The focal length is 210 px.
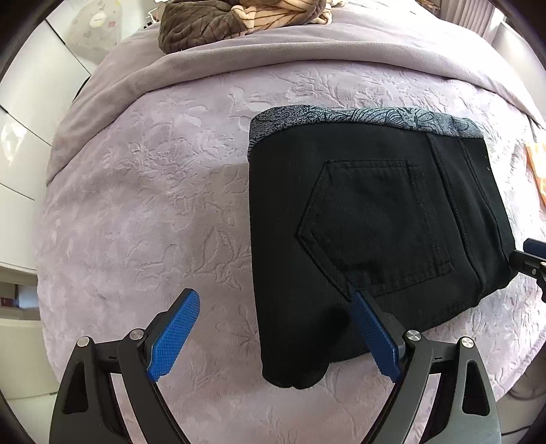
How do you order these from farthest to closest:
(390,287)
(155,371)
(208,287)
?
(208,287) > (390,287) > (155,371)

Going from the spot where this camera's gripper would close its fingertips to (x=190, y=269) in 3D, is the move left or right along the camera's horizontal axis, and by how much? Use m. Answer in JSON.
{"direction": "left", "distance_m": 0.082}

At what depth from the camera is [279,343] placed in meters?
0.112

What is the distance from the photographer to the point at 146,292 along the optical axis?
0.624 feet

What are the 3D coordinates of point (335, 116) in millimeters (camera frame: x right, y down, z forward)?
(49, -94, 150)

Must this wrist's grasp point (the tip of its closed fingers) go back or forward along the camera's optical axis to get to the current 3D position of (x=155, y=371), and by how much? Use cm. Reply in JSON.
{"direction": "back", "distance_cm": 7.4}

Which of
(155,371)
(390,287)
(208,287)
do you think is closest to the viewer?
(155,371)

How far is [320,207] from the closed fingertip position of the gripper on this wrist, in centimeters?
5.9

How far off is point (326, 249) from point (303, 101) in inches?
7.45

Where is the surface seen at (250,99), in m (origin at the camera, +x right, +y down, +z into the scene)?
(-0.032, -0.167, 0.228)

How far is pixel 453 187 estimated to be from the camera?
0.135 meters

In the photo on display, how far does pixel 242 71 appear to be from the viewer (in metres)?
0.248

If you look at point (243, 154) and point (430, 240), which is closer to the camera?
point (430, 240)

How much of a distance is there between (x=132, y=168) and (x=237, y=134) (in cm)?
14.9

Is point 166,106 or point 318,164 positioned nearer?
point 318,164

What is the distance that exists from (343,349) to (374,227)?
83mm

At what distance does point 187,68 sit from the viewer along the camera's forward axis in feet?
0.731

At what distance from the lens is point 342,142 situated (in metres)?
0.146

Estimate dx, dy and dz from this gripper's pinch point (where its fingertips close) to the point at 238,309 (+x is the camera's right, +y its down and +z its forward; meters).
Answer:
(-0.033, 0.035, 0.046)

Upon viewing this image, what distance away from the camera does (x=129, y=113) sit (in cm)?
24.1

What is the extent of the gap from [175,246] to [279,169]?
5.19 inches

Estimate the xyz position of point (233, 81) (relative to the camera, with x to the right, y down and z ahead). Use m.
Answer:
(-0.061, -0.217, 0.244)

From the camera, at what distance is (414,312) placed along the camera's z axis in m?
0.117

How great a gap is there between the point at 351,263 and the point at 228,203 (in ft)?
0.407

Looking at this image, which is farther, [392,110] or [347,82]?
[347,82]

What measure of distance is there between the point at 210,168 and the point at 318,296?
0.166 metres

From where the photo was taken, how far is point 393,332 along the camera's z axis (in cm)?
7.1
